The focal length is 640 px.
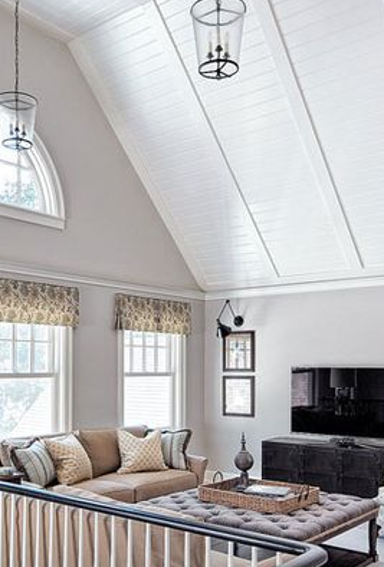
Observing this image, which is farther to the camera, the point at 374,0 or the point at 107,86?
the point at 107,86

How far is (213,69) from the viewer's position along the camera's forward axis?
12.7 feet

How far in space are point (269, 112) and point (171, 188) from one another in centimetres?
167

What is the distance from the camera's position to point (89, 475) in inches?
229

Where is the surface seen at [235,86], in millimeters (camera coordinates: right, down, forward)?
(391, -1791, 6483)

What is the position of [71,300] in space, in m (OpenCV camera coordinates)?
(-1.25, 0.20, 6.63)

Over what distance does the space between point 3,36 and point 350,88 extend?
10.4 feet

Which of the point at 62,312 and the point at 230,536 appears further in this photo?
the point at 62,312

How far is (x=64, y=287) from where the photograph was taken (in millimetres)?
6632

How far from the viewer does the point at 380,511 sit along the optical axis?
18.1 ft

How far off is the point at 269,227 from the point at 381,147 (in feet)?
5.35

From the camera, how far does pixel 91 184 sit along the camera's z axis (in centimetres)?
715

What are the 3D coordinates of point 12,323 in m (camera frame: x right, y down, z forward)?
(-1.73, 0.40, 6.13)

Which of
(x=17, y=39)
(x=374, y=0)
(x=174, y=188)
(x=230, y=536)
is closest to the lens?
(x=230, y=536)

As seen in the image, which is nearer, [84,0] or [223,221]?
[84,0]

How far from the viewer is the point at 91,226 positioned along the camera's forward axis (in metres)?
7.10

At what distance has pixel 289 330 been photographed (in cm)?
794

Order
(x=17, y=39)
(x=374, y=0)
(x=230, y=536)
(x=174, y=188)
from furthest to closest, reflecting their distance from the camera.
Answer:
(x=174, y=188) > (x=17, y=39) > (x=374, y=0) > (x=230, y=536)

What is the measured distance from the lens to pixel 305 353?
25.5ft

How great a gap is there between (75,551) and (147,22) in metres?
5.15

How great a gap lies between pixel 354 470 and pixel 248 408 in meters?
1.84

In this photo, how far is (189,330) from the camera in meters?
8.29

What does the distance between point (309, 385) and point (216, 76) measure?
4.38m
